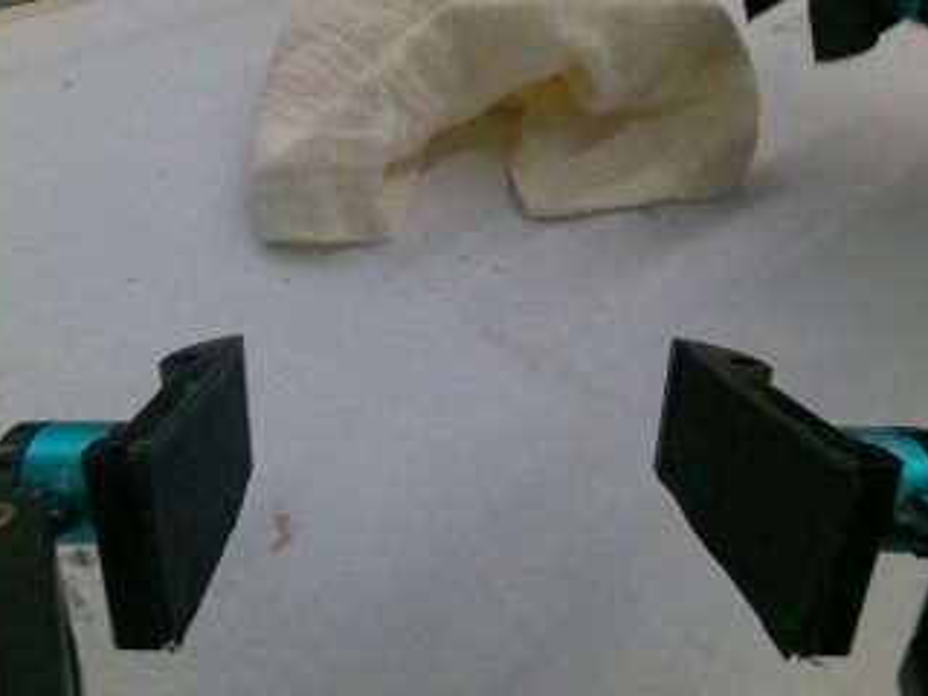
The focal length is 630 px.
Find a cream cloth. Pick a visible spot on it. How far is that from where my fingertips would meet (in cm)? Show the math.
Where the fingertips would meet: pixel (448, 389), depth ≈ 11.4 cm
Cream cloth: pixel (627, 79), depth ≈ 23.8 cm
Ahead = object depth - fingertip depth = 23.8 - 11.4 = 12.4 cm
Right of the fingertips ≈ 7.9 cm
Down from the fingertips ≈ -10.9 cm
Distance = √(ahead² + right² + down²) = √(12.4² + 7.9² + (-10.9)²) = 18.3 cm
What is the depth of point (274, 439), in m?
0.180
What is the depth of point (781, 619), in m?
0.075
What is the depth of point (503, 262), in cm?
23.2
